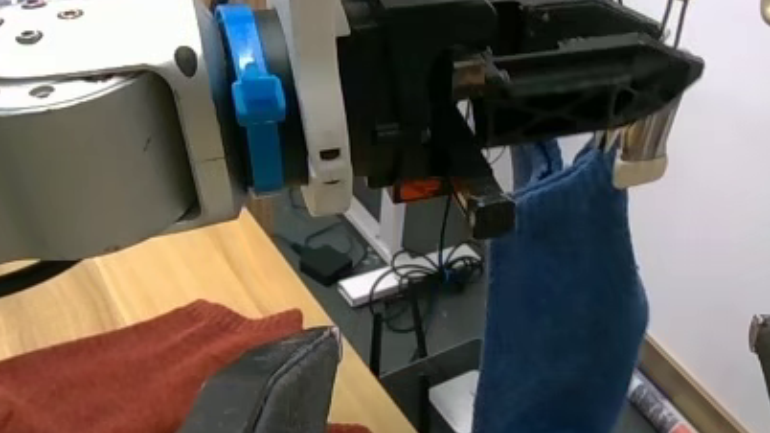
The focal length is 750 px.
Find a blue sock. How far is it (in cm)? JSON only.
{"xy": [567, 297], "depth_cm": 32.0}
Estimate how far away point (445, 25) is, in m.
0.20
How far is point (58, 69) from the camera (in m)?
0.17
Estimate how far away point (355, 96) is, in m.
0.21
